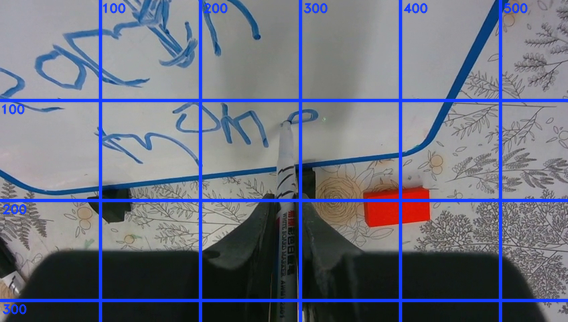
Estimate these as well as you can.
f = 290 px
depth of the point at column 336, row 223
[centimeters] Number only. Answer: 24.5
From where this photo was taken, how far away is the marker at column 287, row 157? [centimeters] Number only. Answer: 15.6
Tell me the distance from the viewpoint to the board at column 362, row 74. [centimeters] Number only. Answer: 14.6
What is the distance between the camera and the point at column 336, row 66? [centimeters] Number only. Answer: 14.2
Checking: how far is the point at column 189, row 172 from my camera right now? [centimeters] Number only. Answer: 21.1
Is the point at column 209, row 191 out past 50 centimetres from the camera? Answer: no
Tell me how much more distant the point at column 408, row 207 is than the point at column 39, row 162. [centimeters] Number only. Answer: 4.3
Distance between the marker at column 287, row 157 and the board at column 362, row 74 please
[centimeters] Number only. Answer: 5.7
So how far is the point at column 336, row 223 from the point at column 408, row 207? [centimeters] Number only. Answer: 5.9
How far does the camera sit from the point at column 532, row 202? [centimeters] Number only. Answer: 24.3
